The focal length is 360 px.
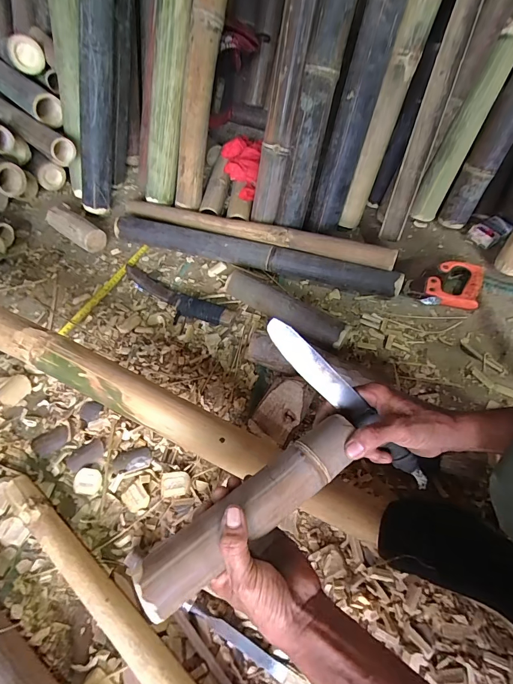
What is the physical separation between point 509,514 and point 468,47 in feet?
2.647

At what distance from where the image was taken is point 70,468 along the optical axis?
573 millimetres

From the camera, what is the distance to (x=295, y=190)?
74.6 cm

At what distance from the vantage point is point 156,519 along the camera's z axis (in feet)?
1.759

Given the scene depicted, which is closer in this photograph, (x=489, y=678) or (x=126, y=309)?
(x=489, y=678)

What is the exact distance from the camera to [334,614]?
0.320 m

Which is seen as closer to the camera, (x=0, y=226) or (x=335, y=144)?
(x=335, y=144)

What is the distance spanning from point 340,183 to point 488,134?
13.07 inches

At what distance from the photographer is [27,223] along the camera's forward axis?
35.62 inches

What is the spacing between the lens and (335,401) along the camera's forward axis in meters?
0.427

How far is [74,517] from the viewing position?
539 millimetres

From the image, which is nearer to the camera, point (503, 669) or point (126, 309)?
point (503, 669)

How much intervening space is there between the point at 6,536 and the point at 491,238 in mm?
1070

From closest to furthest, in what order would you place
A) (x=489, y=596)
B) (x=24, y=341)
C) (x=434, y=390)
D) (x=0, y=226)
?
1. (x=489, y=596)
2. (x=24, y=341)
3. (x=434, y=390)
4. (x=0, y=226)

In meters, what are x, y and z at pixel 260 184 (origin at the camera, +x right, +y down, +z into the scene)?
(0.010, -0.349, 0.791)

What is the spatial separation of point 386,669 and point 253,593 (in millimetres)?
119

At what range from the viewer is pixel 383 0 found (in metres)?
0.583

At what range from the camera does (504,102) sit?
0.730 meters

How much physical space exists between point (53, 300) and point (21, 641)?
1.921 ft

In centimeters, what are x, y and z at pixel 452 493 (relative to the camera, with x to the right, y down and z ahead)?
(30.1, 23.2, 54.6)

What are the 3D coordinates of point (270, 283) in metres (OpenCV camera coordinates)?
(0.031, -0.131, 0.794)

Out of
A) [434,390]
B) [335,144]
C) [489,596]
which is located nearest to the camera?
[489,596]

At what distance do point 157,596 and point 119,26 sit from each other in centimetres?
100.5
